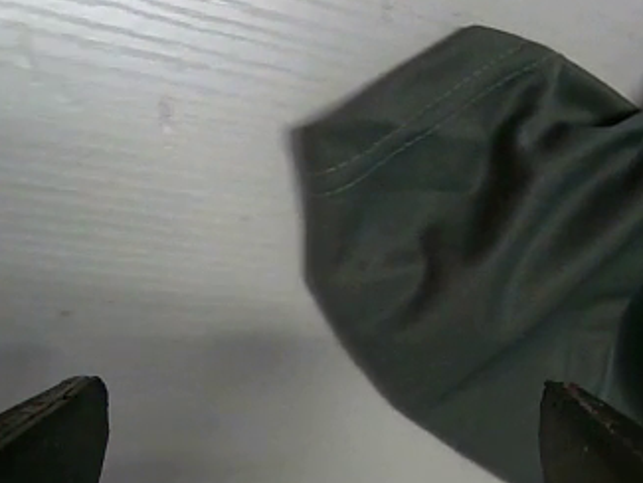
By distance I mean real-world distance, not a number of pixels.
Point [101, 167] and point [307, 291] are 6.3 centimetres apart.
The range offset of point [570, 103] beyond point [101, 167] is 4.1 centimetres.
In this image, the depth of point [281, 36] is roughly 19.4 centimetres.
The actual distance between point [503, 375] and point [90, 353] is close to 12.4 centimetres.
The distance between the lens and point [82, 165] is 18.0 centimetres.
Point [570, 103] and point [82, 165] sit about 13.5 centimetres from each other.
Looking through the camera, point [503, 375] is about 23.8 centimetres away.
